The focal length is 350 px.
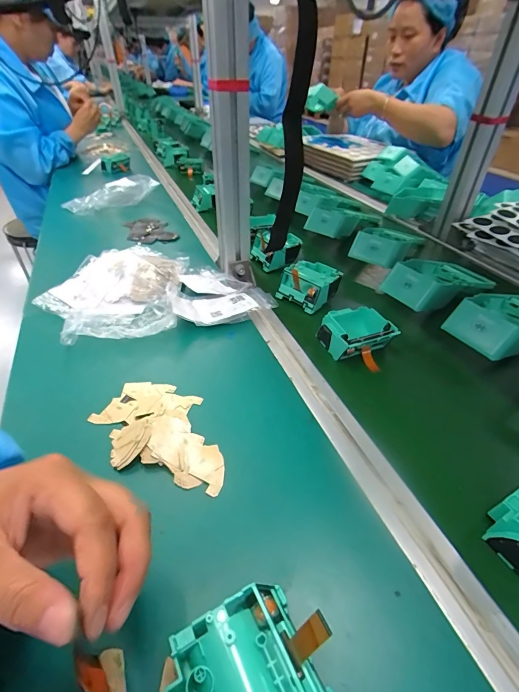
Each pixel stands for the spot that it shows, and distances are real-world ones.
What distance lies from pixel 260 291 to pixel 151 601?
15.55 inches

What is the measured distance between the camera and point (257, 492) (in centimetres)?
30.6

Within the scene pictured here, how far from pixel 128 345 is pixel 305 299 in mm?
253

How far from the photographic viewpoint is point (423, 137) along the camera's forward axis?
1.017 metres

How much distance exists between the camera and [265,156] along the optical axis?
1.332m

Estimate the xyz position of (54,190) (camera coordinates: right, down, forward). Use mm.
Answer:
(-640, -485, 1090)

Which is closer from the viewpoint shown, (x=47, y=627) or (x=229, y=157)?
(x=47, y=627)

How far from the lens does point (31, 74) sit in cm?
108.8

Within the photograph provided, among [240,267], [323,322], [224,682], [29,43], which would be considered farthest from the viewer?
[29,43]

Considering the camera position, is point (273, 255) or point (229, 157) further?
point (273, 255)

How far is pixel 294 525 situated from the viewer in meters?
0.286

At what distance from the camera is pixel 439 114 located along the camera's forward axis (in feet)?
3.141

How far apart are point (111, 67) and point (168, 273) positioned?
2002 millimetres

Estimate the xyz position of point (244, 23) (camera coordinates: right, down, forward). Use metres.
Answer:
(-0.016, -0.346, 0.373)

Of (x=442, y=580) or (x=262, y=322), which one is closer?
(x=442, y=580)

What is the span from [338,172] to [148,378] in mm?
910

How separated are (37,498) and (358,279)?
541 mm

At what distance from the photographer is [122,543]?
178 mm

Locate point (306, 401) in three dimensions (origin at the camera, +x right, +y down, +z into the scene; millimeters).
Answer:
(51, 60, 377)

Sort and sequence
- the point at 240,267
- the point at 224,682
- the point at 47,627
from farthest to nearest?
the point at 240,267, the point at 224,682, the point at 47,627

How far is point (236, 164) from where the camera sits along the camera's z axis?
0.459m

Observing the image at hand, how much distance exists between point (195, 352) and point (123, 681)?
0.984ft

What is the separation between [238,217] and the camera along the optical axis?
50.8cm
